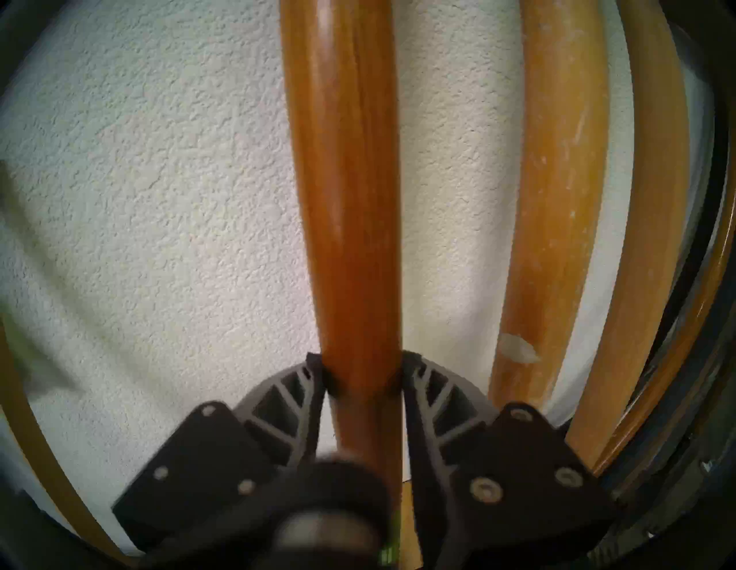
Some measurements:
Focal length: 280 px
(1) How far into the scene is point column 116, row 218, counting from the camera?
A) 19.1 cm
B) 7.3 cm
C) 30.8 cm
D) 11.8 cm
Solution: D
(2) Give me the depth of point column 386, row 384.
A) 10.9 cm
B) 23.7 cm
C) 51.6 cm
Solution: A
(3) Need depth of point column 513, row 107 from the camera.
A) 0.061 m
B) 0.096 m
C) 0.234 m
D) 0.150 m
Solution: D
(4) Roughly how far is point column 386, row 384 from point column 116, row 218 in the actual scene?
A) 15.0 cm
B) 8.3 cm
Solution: A
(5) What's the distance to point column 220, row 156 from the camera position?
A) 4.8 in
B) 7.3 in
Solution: A
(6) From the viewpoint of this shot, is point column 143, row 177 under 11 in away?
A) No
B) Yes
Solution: B
